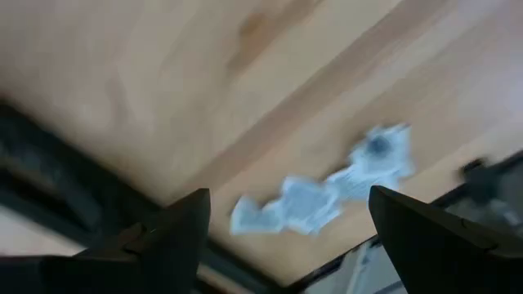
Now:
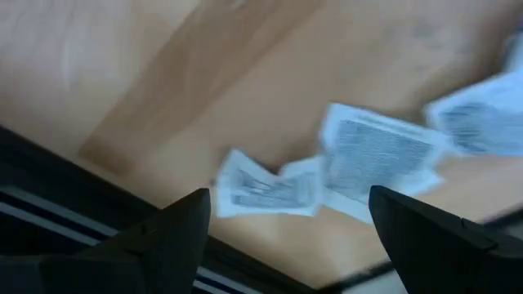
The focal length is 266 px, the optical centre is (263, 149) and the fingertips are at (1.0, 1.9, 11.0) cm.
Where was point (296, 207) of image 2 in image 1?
[271, 226]
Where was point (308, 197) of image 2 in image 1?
[277, 222]
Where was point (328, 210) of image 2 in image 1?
[288, 229]
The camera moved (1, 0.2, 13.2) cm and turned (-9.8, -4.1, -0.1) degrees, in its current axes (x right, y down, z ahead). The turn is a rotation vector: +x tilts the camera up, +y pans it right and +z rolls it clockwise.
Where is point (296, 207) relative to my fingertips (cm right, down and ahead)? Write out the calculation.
In image 1: (271, 226)
Lens distortion: small
Without the rotation = (271, 226) rotated by (9.8, 4.1, 0.1) degrees = (289, 179)
Disparity in y = 179 − 207 = -28 px
Pixels from centre = 179 − 149 = 30 px
Depth = (focal length × move down − pixels from centre × move ahead) / disparity = (266 × 0.2 − 30 × 13.2) / (-28) = (53.2 − 396) / (-28) = -342.8 / (-28) = 12.2 cm
Right of the camera = (x − centre x) × depth / focal length = (296 − 263) × 12.2 / 266 = 1.5 cm
Down from the camera = (y − centre y) × depth / focal length = (207 − 149) × 12.2 / 266 = 2.7 cm
Offset = (right, down, depth) − fingertips = (1.5, 2.7, 12.2) − (1.0, 1.9, 11.0) = (0.5, 0.8, 1.2) cm
Between the fingers? maybe
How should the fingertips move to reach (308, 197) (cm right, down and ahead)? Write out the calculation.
In image 1: (277, 222)
Lens distortion: small
Without the rotation = (277, 222) rotated by (9.8, 4.1, 0.1) degrees = (295, 175)
Disparity in y = 175 − 197 = -22 px
Pixels from centre = 175 − 149 = 26 px
Depth = (focal length × move down − pixels from centre × move ahead) / disparity = (266 × 0.2 − 26 × 13.2) / (-22) = (53.2 − 343.2) / (-22) = -290 / (-22) = 13.2 cm
Right of the camera = (x − centre x) × depth / focal length = (308 − 263) × 13.2 / 266 = 2.2 cm
Down from the camera = (y − centre y) × depth / focal length = (197 − 149) × 13.2 / 266 = 2.4 cm
Offset = (right, down, depth) − fingertips = (2.2, 2.4, 13.2) − (1.0, 1.9, 11.0) = (1.2, 0.5, 2.2) cm
Between the fingers? no
